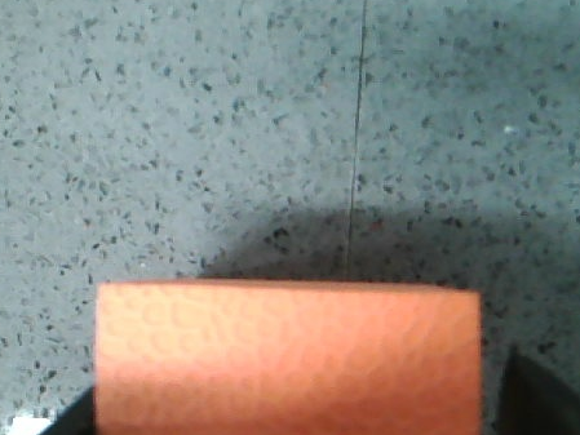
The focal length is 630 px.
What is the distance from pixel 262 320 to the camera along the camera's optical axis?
0.098 metres

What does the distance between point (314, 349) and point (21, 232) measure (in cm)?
10.4

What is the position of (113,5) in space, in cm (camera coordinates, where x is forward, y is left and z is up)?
(17.2, 4.7, 5.6)

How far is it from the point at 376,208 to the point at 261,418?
0.078 metres

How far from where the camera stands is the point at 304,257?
0.526ft

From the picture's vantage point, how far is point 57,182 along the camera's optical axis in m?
0.168

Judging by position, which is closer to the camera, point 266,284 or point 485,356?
point 266,284

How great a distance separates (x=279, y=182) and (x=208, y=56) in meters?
0.038

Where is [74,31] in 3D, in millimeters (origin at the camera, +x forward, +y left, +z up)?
(172, 57, 49)

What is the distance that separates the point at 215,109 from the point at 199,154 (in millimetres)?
12

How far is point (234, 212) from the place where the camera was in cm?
16.3

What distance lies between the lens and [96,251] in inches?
6.51

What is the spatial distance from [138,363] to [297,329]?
0.082ft

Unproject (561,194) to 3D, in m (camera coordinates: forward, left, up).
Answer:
(0.157, -0.067, 0.006)

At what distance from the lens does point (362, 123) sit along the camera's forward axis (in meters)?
0.163

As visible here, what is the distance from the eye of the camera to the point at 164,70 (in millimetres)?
169

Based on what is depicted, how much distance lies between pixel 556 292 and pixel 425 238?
3.4 cm

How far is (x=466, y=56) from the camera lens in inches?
6.39

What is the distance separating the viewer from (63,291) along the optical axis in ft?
0.541

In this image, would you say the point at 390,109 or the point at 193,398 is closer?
the point at 193,398
